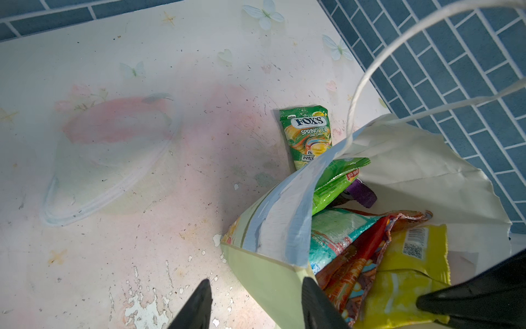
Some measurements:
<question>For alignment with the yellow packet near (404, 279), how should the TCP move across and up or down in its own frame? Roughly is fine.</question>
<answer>right: 0.16m and down: 0.09m</answer>
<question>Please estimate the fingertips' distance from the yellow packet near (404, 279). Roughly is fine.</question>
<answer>approx. 0.19m</answer>
